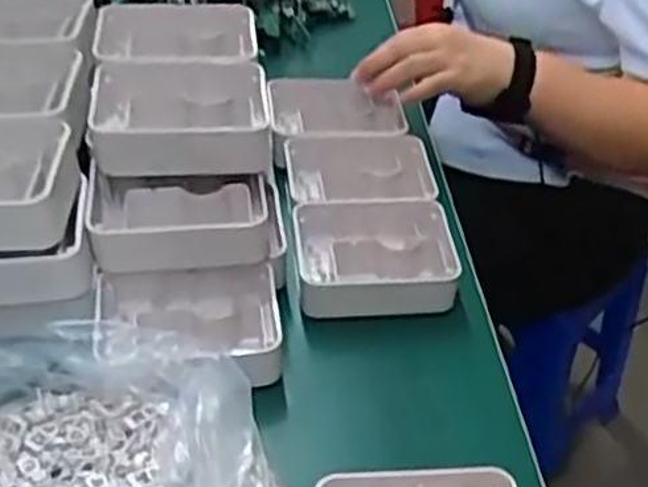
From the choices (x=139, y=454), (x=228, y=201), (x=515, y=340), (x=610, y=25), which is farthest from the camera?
(x=515, y=340)

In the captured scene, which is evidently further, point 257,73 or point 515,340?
point 515,340

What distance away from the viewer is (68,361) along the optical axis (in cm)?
58.2

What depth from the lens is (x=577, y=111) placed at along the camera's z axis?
855 mm

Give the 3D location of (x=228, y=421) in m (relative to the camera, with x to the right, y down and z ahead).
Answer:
(-0.057, 0.107, 0.519)

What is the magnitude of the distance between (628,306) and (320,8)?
711 mm

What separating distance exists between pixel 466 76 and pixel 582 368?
2.355 feet

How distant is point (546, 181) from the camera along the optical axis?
97.2 centimetres

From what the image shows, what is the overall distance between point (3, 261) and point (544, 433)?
930 mm

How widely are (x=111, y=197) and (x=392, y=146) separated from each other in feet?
0.819

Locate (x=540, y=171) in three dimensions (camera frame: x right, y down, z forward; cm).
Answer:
(24.7, -8.1, 98.1)

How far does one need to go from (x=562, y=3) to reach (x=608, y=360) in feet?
2.356

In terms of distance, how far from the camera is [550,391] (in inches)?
48.59

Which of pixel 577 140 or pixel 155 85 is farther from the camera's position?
pixel 577 140

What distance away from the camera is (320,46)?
0.978 m

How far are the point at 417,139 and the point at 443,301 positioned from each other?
18.1 cm

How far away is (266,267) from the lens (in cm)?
65.1

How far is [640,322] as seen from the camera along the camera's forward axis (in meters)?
1.298

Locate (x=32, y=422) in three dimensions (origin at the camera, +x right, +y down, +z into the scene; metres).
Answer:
(-0.187, 0.117, 0.569)

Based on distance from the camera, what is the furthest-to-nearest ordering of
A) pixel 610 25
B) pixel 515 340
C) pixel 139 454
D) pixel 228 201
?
pixel 515 340, pixel 610 25, pixel 228 201, pixel 139 454

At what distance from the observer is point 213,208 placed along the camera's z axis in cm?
65.2

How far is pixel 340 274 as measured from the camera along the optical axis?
70.2cm
